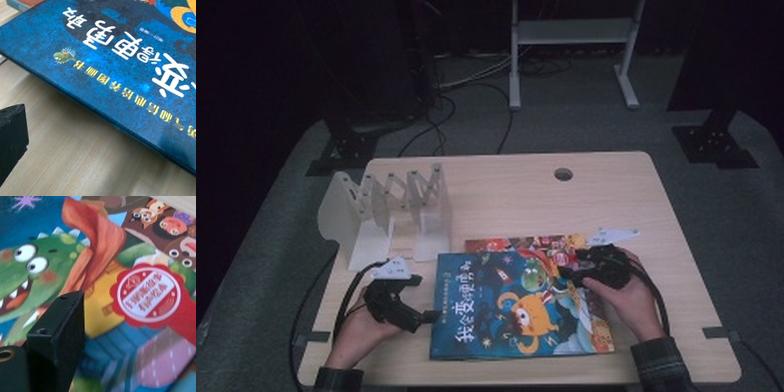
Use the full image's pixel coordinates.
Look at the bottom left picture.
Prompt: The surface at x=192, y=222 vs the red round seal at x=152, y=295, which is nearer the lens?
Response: The red round seal at x=152, y=295 is in front.

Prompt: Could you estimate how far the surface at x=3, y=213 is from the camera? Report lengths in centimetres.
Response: Roughly 17 cm from the viewpoint.

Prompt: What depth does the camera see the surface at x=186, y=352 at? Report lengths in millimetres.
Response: I'd estimate 100 mm.

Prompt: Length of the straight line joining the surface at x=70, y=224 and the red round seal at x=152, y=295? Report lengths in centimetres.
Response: It comes to 7 cm.

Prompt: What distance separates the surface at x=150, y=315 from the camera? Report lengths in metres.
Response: Roughly 0.11 m.

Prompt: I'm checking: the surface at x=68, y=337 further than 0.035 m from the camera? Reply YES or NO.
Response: YES

